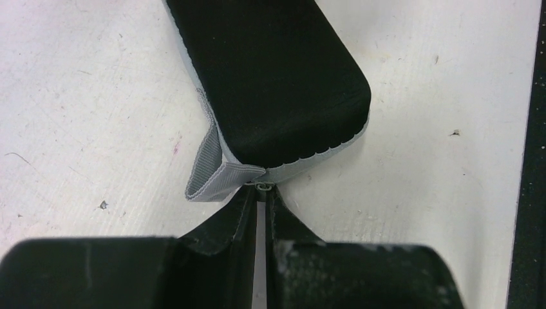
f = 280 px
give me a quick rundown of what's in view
A black padded item with grey edging lies on a scuffed white surface, with a grey flap sticking out at one corner. The dark gripper fingers come in from the bottom and meet right at its near end. A dark strip runs down the right side of the frame.
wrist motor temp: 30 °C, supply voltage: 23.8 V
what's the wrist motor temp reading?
The wrist motor temp reads 30 °C.
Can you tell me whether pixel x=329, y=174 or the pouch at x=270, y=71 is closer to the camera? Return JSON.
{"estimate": "pouch at x=270, y=71"}
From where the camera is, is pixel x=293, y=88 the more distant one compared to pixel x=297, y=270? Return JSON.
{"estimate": true}
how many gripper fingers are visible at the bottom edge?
Two fingers.
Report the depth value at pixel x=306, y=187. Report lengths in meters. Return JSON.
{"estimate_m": 0.159}
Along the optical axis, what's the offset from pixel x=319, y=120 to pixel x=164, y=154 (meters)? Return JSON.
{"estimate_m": 0.055}
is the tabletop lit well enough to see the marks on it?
Yes, the lighting is bright enough that small specks and scuffs show up clearly.
